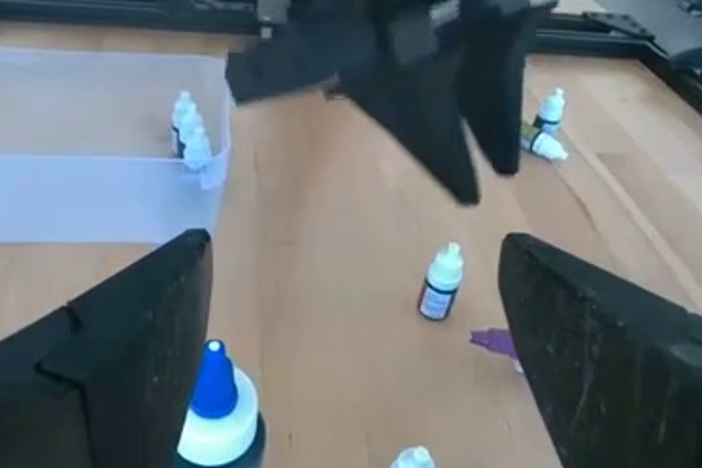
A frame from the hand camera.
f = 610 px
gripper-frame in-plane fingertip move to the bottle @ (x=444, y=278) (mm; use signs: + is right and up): (65, -117)
